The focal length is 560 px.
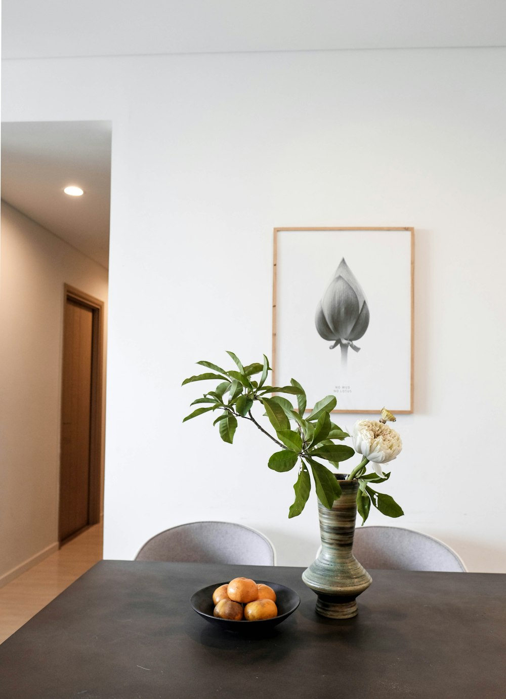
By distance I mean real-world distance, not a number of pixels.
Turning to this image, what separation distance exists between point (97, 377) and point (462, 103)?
406 cm

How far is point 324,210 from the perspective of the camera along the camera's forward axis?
2.42m

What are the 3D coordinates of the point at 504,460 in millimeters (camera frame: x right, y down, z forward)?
(1037, 457, 2316)

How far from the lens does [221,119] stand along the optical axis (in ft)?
8.09

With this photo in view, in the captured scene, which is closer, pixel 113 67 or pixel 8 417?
pixel 113 67

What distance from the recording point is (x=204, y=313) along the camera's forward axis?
7.93 ft

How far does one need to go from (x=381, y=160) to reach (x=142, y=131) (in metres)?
1.05

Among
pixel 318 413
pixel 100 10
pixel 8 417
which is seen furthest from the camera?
pixel 8 417

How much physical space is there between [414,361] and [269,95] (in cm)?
131

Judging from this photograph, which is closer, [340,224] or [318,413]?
[318,413]

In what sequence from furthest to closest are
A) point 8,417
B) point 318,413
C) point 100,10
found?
1. point 8,417
2. point 100,10
3. point 318,413

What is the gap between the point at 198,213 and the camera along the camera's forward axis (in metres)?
2.45

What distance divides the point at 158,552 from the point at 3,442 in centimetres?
207

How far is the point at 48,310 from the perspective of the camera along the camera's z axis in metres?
4.29

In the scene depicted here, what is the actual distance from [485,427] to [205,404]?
117 centimetres

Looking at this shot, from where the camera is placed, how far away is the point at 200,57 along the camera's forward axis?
248 cm

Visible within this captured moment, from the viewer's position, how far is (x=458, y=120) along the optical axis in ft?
7.90

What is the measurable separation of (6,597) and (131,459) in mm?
1737

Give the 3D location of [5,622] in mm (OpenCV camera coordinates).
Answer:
(-1332, 1470, 3023)

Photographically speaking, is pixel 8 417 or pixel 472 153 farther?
pixel 8 417

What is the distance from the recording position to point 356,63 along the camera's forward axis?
8.02 feet

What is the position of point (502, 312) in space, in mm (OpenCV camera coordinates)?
(1044, -157, 2350)

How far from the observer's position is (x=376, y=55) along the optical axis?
2439 millimetres
